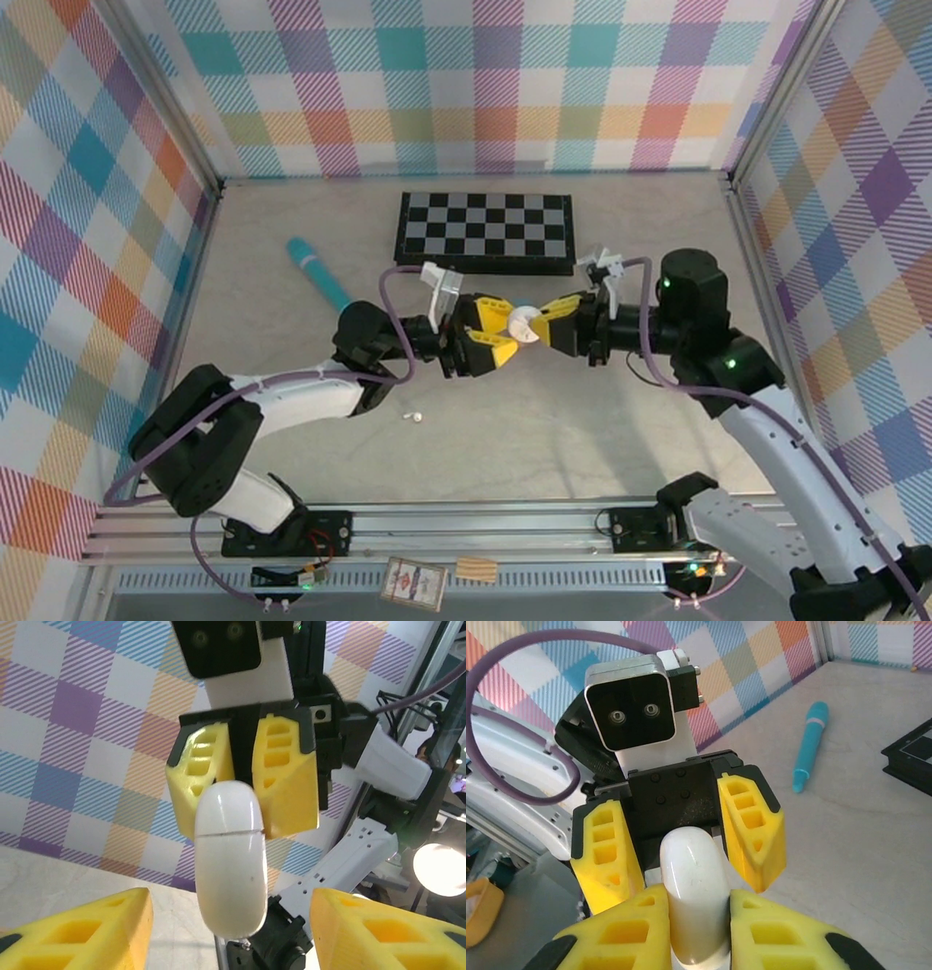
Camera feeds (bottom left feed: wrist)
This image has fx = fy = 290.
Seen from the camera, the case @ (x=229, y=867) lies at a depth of 0.079m.
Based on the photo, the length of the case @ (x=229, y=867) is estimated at 0.048m.
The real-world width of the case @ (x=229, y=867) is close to 0.022m.
